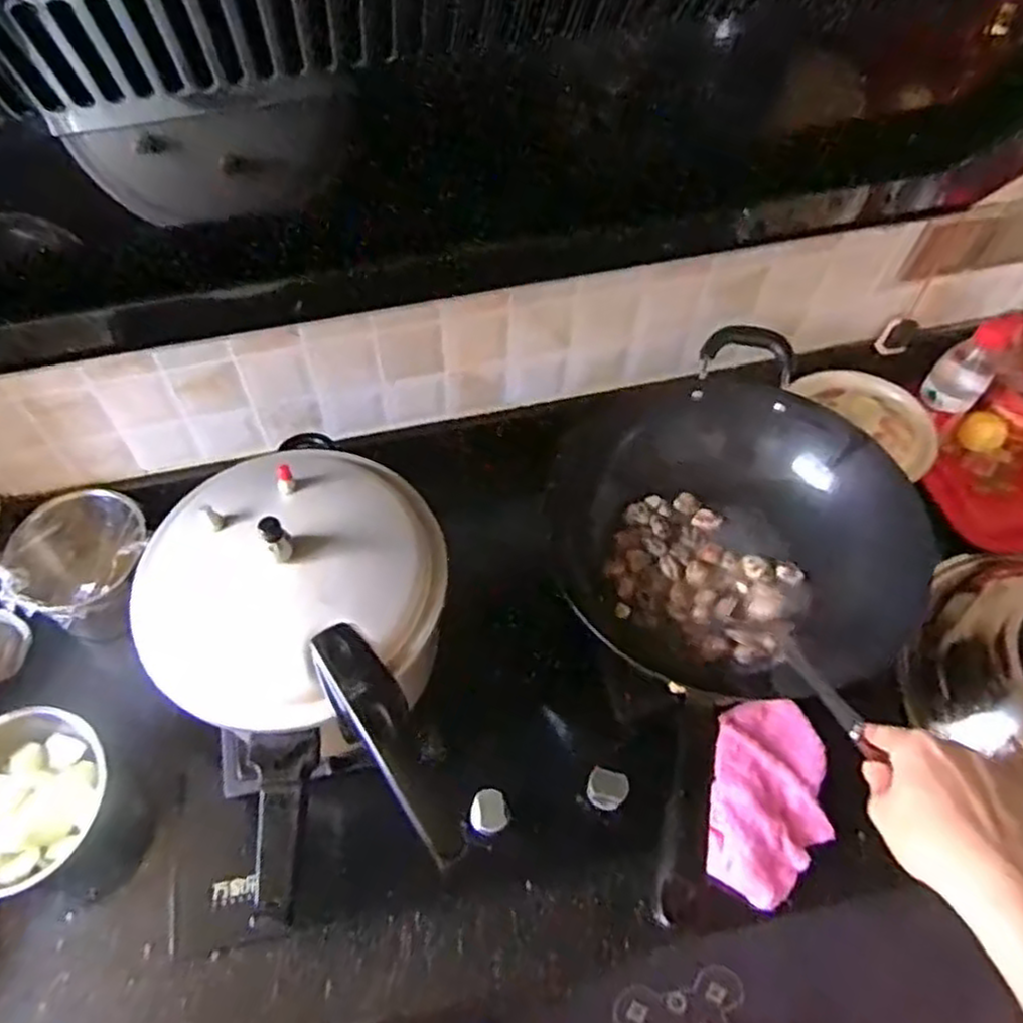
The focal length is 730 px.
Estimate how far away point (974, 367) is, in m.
0.881
